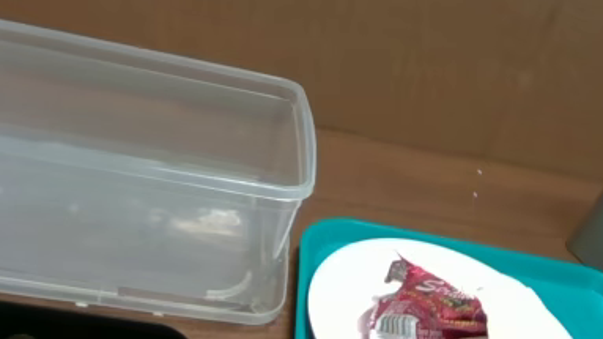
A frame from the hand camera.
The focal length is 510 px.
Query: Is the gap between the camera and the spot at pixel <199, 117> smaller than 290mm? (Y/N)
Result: N
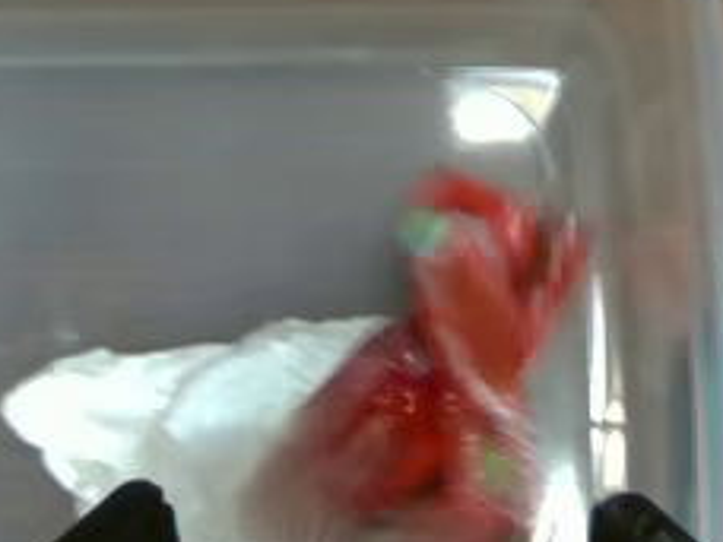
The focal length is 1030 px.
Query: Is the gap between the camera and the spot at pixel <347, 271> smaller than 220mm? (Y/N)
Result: N
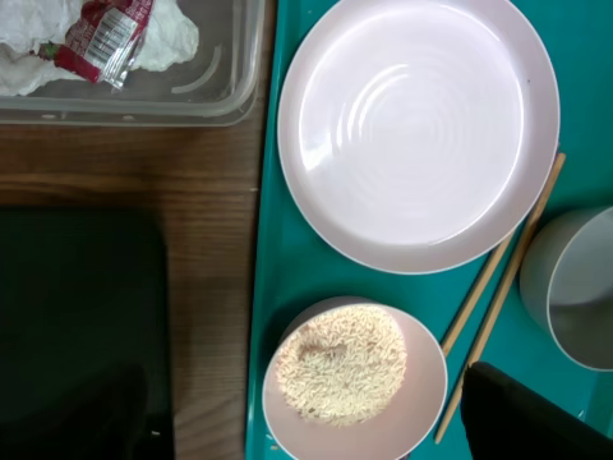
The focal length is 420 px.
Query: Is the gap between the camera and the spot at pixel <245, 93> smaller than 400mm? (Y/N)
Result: Y
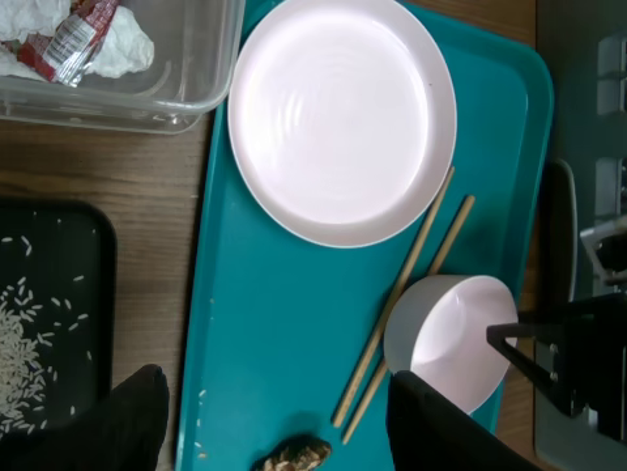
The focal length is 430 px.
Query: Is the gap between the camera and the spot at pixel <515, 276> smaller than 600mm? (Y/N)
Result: Y
